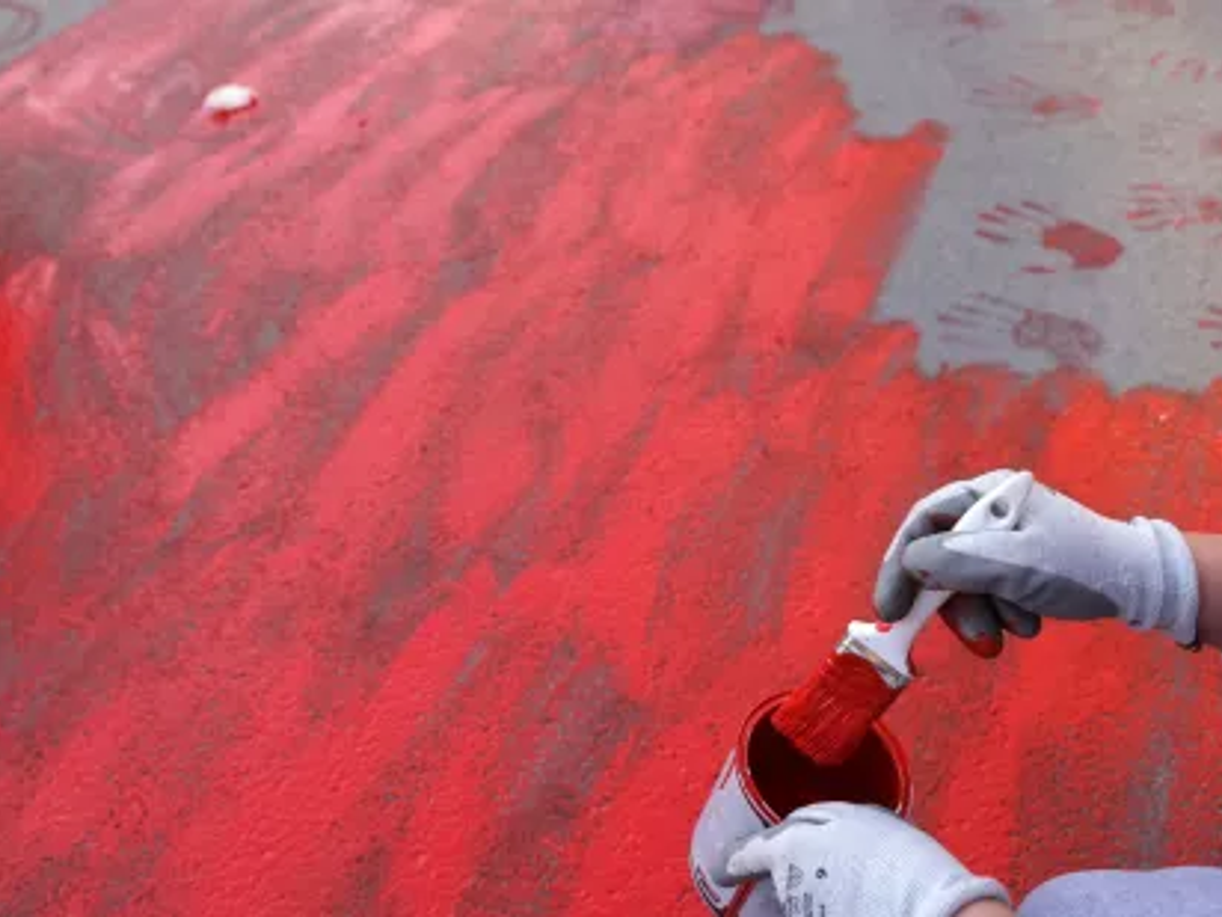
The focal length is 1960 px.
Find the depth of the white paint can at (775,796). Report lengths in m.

1.13 meters

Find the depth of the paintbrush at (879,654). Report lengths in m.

1.04 meters

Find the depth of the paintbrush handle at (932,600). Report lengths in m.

1.06 meters

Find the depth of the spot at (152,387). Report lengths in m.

1.45 meters

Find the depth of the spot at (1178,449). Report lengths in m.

1.41 meters

